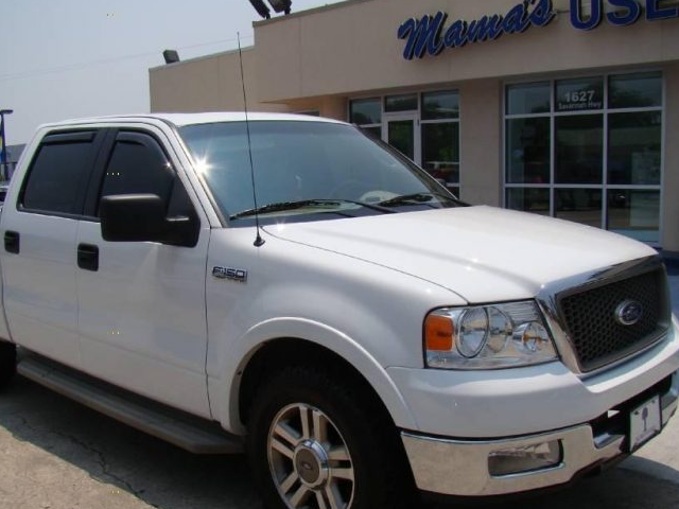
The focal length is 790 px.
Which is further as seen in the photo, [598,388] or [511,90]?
[511,90]

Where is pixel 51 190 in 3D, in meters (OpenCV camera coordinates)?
(-1.82, -0.41, 4.96)

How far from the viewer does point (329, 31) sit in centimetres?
1708

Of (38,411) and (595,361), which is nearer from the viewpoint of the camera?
(595,361)

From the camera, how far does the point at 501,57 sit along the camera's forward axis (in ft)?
46.2

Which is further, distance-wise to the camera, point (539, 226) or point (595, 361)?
point (539, 226)

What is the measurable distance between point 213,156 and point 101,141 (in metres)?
0.99

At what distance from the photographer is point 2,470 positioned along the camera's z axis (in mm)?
4393

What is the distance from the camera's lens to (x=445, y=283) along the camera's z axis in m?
2.95

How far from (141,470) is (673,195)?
1083 cm

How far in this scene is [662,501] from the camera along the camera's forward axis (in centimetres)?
398

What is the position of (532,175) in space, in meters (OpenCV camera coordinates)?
(3.58, -1.47, 14.83)

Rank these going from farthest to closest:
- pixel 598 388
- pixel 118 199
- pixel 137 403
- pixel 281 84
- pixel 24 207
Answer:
pixel 281 84 → pixel 24 207 → pixel 137 403 → pixel 118 199 → pixel 598 388

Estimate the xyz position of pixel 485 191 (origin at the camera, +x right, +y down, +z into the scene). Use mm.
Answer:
(2832, -1223, 15443)

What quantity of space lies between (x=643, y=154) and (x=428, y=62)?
173 inches

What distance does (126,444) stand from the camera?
4805mm

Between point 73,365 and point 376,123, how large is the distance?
13775 mm

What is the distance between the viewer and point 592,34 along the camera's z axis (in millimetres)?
12769

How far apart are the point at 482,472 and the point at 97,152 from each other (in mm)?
3013

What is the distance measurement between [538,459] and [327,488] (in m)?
0.88

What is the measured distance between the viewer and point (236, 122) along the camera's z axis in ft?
14.5

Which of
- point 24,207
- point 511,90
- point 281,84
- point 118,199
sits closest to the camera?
point 118,199

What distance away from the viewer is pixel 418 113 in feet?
54.4
